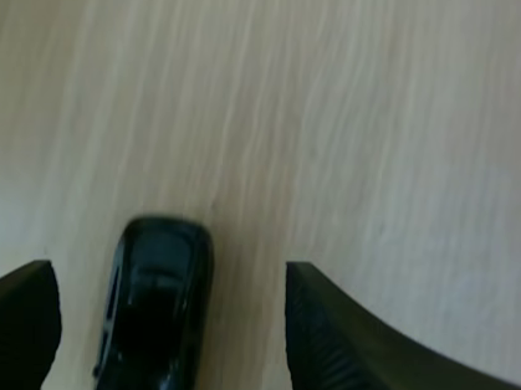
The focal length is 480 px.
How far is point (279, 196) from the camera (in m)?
0.152
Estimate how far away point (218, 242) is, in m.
0.150
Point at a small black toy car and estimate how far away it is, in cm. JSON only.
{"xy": [163, 268], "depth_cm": 13.0}
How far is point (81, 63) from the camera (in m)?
0.160
